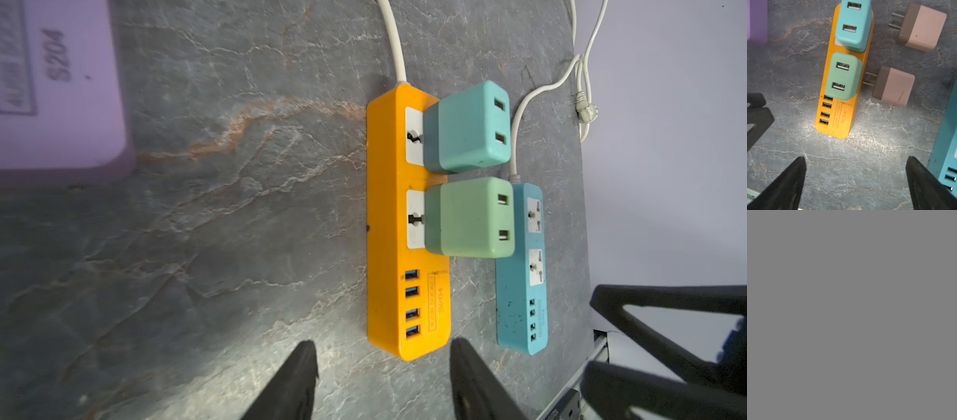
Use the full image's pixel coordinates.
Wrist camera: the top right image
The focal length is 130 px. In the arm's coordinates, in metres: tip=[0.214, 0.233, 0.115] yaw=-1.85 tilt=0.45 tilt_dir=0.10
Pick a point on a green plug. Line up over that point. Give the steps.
Green plug: pixel (844, 76)
Spot straight below the gripper: (866, 121)
Error right in the image ≈ -0.013 m
Error up in the image ≈ 0.061 m
Image right, in the arm's axes = (cos(yaw), sin(yaw)) = (cos(-1.85), sin(-1.85)) = (-0.276, -0.961)
Image up, in the arm's axes = (-sin(yaw), cos(yaw)) = (0.961, -0.276)
Move = error right × image right + error up × image up = -0.013 × (-0.276, -0.961) + 0.061 × (0.961, -0.276) = (0.062, -0.004) m
Goal = tip + move = (0.214, 0.233) + (0.062, -0.004) = (0.276, 0.229) m
Distance to move = √(0.062² + (-0.004)²) = 0.062 m
Lined up before the move (within 0.02 m)? 0.062 ≥ 0.02, so no
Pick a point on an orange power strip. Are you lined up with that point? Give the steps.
Orange power strip: pixel (842, 118)
Spot straight below the gripper: (866, 121)
Error right in the image ≈ -0.028 m
Error up in the image ≈ 0.012 m
Image right, in the arm's axes = (cos(yaw), sin(yaw)) = (cos(-1.85), sin(-1.85)) = (-0.276, -0.961)
Image up, in the arm's axes = (-sin(yaw), cos(yaw)) = (0.961, -0.276)
Move = error right × image right + error up × image up = -0.028 × (-0.276, -0.961) + 0.012 × (0.961, -0.276) = (0.019, 0.024) m
Goal = tip + move = (0.214, 0.233) + (0.019, 0.024) = (0.233, 0.257) m
Distance to move = √(0.019² + 0.024²) = 0.031 m
Lined up (within 0.02 m)? 0.031 ≥ 0.02, so no
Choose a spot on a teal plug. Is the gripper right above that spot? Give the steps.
Teal plug: pixel (855, 20)
Spot straight below the gripper: (866, 121)
Error right in the image ≈ -0.002 m
Error up in the image ≈ 0.106 m
Image right, in the arm's axes = (cos(yaw), sin(yaw)) = (cos(-1.85), sin(-1.85)) = (-0.276, -0.961)
Image up, in the arm's axes = (-sin(yaw), cos(yaw)) = (0.961, -0.276)
Move = error right × image right + error up × image up = -0.002 × (-0.276, -0.961) + 0.106 × (0.961, -0.276) = (0.102, -0.027) m
Goal = tip + move = (0.214, 0.233) + (0.102, -0.027) = (0.316, 0.206) m
Distance to move = √(0.102² + (-0.027)²) = 0.106 m
Lined up (within 0.02 m)? 0.106 ≥ 0.02, so no
